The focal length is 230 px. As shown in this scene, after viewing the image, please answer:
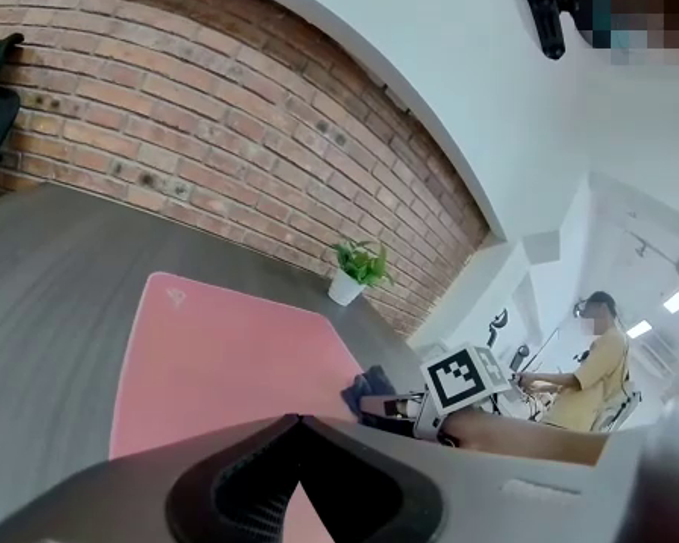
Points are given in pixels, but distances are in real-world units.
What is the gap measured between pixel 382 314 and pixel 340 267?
57.8 cm

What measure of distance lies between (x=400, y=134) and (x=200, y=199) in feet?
2.325

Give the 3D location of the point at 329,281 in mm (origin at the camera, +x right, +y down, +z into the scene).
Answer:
(-38, 38, 905)

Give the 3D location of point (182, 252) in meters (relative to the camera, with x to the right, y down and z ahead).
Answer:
(-0.344, -0.053, 0.438)

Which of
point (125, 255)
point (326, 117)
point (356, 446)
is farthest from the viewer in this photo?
point (326, 117)

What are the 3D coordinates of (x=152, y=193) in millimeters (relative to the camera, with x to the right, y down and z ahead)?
(-503, -239, 501)

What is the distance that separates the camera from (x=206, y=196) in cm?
58.6

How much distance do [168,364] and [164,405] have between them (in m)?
0.054

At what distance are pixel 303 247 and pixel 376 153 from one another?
1.371 ft

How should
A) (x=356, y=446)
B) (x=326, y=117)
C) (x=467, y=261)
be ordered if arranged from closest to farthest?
(x=356, y=446) < (x=326, y=117) < (x=467, y=261)

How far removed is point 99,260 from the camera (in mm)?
251

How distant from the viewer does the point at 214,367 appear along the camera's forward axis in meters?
0.235

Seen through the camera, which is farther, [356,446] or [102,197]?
[102,197]

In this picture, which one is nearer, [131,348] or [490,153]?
[131,348]

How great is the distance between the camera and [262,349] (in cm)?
32.2

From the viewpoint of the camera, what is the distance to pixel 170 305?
27.7 cm

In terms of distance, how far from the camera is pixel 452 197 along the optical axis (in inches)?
41.26

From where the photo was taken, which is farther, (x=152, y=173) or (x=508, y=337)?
(x=508, y=337)

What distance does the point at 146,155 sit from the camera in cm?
45.6

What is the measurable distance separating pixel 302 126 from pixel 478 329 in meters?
1.506

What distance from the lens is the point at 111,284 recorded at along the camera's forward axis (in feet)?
0.760

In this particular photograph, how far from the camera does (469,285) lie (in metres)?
1.305

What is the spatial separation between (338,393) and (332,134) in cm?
71.8
